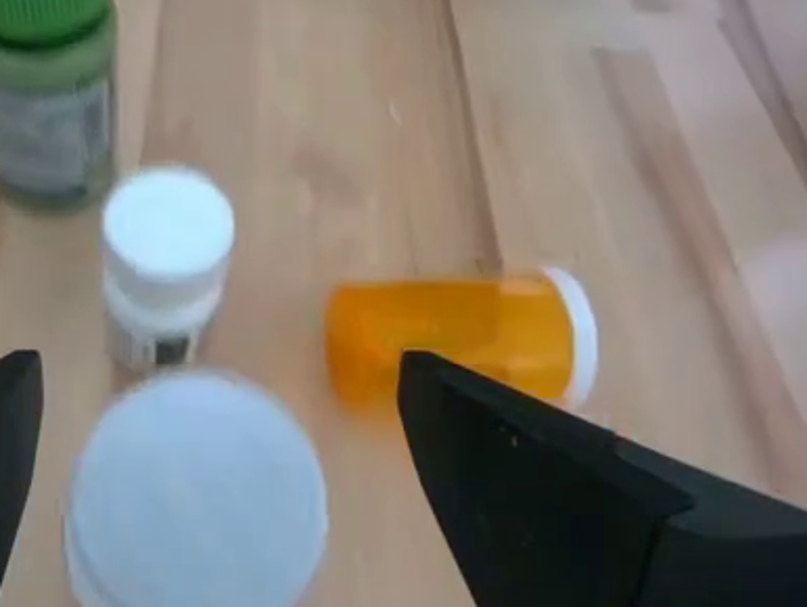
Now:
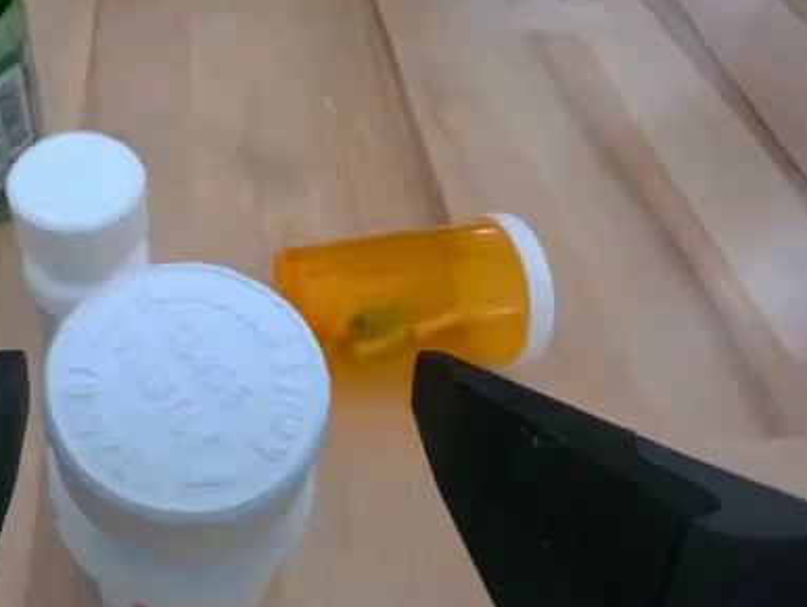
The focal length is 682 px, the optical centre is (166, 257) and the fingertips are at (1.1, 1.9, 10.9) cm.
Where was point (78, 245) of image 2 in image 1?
[165, 287]
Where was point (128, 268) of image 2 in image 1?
[202, 306]
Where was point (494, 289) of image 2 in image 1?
[540, 342]
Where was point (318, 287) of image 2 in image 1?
[372, 323]
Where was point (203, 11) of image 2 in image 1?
out of view
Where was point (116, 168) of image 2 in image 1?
[206, 215]
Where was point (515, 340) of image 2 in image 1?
[553, 388]
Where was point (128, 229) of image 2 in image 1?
[213, 273]
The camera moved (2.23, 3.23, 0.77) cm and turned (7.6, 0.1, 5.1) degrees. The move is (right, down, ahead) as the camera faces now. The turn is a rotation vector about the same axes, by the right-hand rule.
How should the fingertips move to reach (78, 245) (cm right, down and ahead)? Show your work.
Match in image 1: (165, 287)
Lens distortion: small
With the camera's turn undone = (165, 287) rotated by (-7.6, -0.1, -5.1) degrees = (171, 379)
Disparity in y = 379 − 245 = 134 px
Pixels from centre = 379 − 257 = 122 px
Depth = (focal length × move down − pixels from centre × move ahead) / disparity = (682 × 3.23 − 122 × 0.77) / 134 = (2202.86 − 93.94) / 134 = 2108.92 / 134 = 15.7 cm
Right of the camera = (x − centre x) × depth / focal length = (78 − 166) × 15.7 / 682 = -2.0 cm
Down from the camera = (y − centre y) × depth / focal length = (245 − 257) × 15.7 / 682 = -0.3 cm
Offset = (right, down, depth) − fingertips = (-2.0, -0.3, 15.7) − (1.1, 1.9, 10.9) = (-3.1, -2.2, 4.8) cm
Between the fingers? no
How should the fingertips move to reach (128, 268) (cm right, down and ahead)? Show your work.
Match in image 1: (202, 306)
Lens distortion: small
With the camera's turn undone = (202, 306) rotated by (-7.6, -0.1, -5.1) degrees = (210, 395)
Disparity in y = 395 − 268 = 127 px
Pixels from centre = 395 − 257 = 138 px
Depth = (focal length × move down − pixels from centre × move ahead) / disparity = (682 × 3.23 − 138 × 0.77) / 127 = (2202.86 − 106.26) / 127 = 2096.6 / 127 = 16.5 cm
Right of the camera = (x − centre x) × depth / focal length = (128 − 166) × 16.5 / 682 = -0.9 cm
Down from the camera = (y − centre y) × depth / focal length = (268 − 257) × 16.5 / 682 = 0.3 cm
Offset = (right, down, depth) − fingertips = (-0.9, 0.3, 16.5) − (1.1, 1.9, 10.9) = (-2.0, -1.6, 5.6) cm
Between the fingers? no
